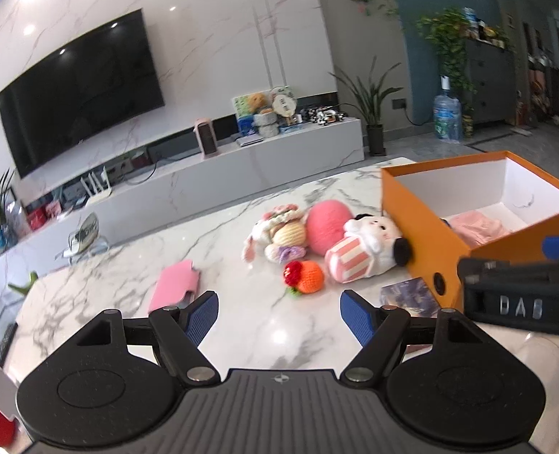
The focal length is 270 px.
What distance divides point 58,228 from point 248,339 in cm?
171.3

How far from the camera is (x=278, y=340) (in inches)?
11.62

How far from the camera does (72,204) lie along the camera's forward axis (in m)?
1.48

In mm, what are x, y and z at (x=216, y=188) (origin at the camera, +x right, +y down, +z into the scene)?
(-373, -231, 1562)

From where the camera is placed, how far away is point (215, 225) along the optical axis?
0.56 m

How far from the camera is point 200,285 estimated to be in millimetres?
405

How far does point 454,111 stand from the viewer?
171.8 centimetres

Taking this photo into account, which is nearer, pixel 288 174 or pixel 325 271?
pixel 325 271

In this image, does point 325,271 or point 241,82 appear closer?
point 325,271

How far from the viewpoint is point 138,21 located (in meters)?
1.07

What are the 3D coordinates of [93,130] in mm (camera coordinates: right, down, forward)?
(-1133, -593, 1287)

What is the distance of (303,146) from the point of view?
1604 millimetres

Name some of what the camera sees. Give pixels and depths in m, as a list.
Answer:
- marble table (265,326): 0.315 m
- pink case (175,286): 0.379 m
- wall TV (81,88): 1.132 m
- pink ball (328,227): 0.368 m
- crochet doll (280,236): 0.377 m

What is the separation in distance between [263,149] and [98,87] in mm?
1113

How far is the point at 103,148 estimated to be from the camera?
1.44 meters

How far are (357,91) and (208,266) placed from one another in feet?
5.59

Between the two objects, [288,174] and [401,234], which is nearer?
[401,234]

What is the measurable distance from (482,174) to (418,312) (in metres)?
0.30
